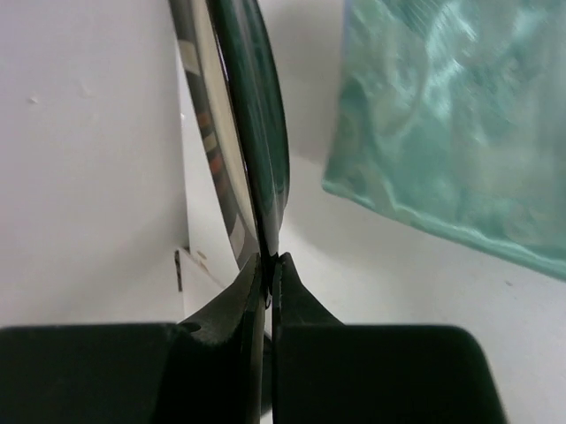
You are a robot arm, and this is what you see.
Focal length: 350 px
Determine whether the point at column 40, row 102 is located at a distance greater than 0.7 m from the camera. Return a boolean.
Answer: false
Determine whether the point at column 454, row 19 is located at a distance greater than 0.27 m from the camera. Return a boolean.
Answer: false
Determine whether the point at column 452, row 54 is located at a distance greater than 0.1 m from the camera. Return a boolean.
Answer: true
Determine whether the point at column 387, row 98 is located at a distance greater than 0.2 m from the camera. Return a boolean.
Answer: true
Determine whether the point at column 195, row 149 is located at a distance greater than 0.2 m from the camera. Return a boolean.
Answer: true
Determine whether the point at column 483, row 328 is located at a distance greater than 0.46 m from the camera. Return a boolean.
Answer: false
